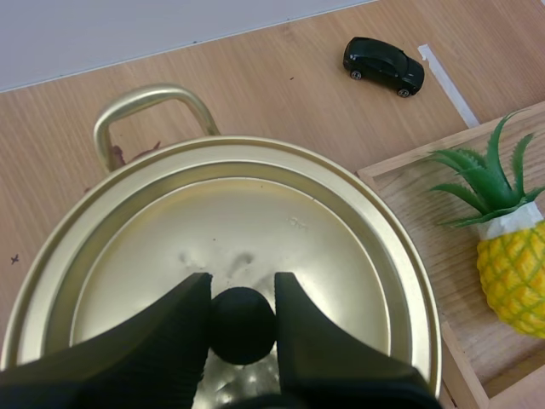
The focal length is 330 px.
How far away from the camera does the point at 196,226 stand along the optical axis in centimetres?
14.9

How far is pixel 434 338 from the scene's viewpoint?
0.471 ft

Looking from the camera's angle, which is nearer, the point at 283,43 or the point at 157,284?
the point at 157,284

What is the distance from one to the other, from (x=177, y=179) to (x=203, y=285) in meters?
0.06

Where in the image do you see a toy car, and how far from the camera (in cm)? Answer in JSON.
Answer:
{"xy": [384, 66], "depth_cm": 25.6}

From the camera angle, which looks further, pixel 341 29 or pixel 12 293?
pixel 341 29

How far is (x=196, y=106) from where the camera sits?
0.15 metres

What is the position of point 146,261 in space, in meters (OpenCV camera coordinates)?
(-0.057, 0.025, 0.142)

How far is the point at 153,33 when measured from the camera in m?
0.26

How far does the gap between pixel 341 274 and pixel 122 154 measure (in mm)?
168

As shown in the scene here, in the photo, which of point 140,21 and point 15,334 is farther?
point 140,21

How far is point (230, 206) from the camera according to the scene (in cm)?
15.5

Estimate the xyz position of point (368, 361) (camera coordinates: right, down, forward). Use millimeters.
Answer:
(17, 29, 61)

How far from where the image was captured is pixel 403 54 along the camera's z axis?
262 millimetres

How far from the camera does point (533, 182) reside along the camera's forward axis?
256 mm

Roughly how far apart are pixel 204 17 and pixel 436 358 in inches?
11.12

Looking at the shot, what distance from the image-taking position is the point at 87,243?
139 mm

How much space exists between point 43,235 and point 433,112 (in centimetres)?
29.8
